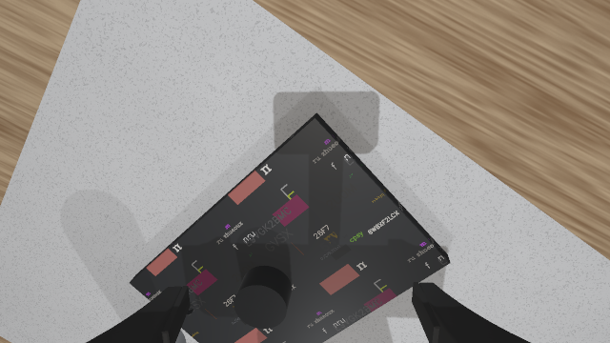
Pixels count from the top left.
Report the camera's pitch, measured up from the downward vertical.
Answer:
23°
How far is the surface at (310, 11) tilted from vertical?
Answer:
90°
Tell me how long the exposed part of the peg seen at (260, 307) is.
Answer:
0.021 meters
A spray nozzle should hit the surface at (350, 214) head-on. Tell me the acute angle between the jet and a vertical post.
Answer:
0°
